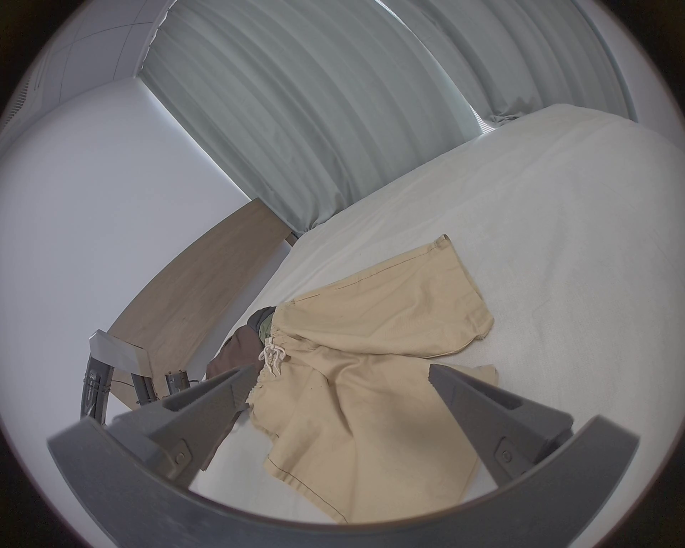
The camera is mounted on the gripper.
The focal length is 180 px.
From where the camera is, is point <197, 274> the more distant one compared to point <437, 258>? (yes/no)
yes
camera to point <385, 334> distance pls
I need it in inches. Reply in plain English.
Point <385, 334> is at a depth of 8.8 in.
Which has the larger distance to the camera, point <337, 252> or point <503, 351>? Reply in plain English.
Between point <337, 252> and point <503, 351>, the greater distance from the camera belongs to point <337, 252>.
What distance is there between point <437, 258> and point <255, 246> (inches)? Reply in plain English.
The estimated distance from point <255, 246> to point <437, 258> is 45.9 in.
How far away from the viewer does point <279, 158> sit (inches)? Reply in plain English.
Measured from the camera, point <279, 158> is 42.5 in away.
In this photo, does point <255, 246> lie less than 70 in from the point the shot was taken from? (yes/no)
yes
